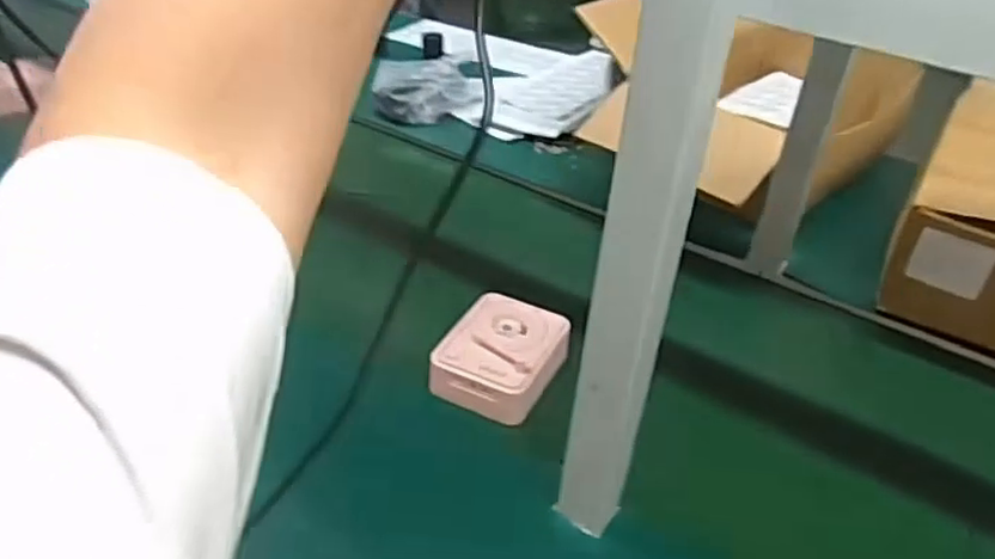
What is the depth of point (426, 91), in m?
1.133
